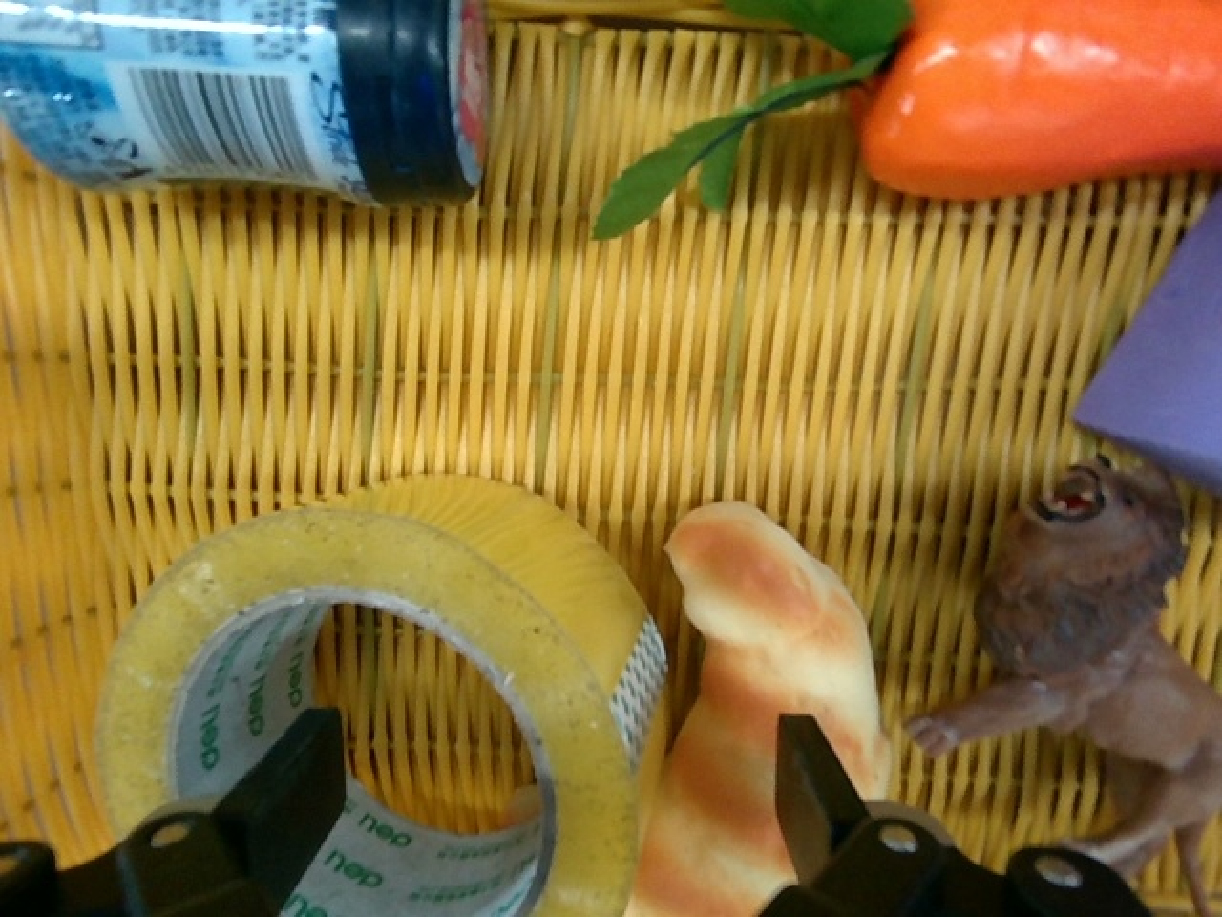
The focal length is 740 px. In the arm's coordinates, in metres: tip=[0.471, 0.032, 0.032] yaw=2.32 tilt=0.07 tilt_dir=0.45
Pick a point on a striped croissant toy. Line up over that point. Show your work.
Striped croissant toy: pixel (778, 619)
Spot straight below the gripper: (567, 730)
Gap right in the image ≈ 0.046 m
Gap up in the image ≈ 0.024 m
Image right, in the arm's axes = (cos(yaw), sin(yaw)) = (cos(2.32), sin(2.32)) = (-0.681, 0.732)
Image up, in the arm's axes = (-sin(yaw), cos(yaw)) = (-0.732, -0.681)
Move = gap right · image right + gap up · image up = 0.046 · (-0.681, 0.732) + 0.024 · (-0.732, -0.681) = (-0.049, 0.017) m
New position = tip + move = (0.471, 0.032) + (-0.049, 0.017) = (0.422, 0.049) m
Distance to move = √((-0.049)² + 0.017²) = 0.052 m
Lined up already (within 0.02 m)? 0.052 ≥ 0.02, so no
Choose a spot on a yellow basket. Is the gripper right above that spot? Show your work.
Yellow basket: pixel (854, 358)
Spot straight below the gripper: (567, 730)
Gap right in the image ≈ 0.069 m
Gap up in the image ≈ 0.080 m
Image right, in the arm's axes = (cos(yaw), sin(yaw)) = (cos(2.32), sin(2.32)) = (-0.681, 0.732)
Image up, in the arm's axes = (-sin(yaw), cos(yaw)) = (-0.732, -0.681)
Move = gap right · image right + gap up · image up = 0.069 · (-0.681, 0.732) + 0.080 · (-0.732, -0.681) = (-0.106, -0.004) m
New position = tip + move = (0.471, 0.032) + (-0.106, -0.004) = (0.365, 0.028) m
Distance to move = √((-0.106)² + (-0.004)²) = 0.106 m
Lined up (within 0.02 m)? 0.106 ≥ 0.02, so no
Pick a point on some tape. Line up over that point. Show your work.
Tape: pixel (472, 558)
Spot straight below the gripper: (567, 730)
Gap right in the image ≈ -0.014 m
Gap up in the image ≈ 0.048 m
Image right, in the arm's axes = (cos(yaw), sin(yaw)) = (cos(2.32), sin(2.32)) = (-0.681, 0.732)
Image up, in the arm's axes = (-sin(yaw), cos(yaw)) = (-0.732, -0.681)
Move = gap right · image right + gap up · image up = -0.014 · (-0.681, 0.732) + 0.048 · (-0.732, -0.681) = (-0.026, -0.043) m
New position = tip + move = (0.471, 0.032) + (-0.026, -0.043) = (0.445, -0.011) m
Distance to move = √((-0.026)² + (-0.043)²) = 0.050 m
Lined up already (within 0.02 m)? 0.050 ≥ 0.02, so no
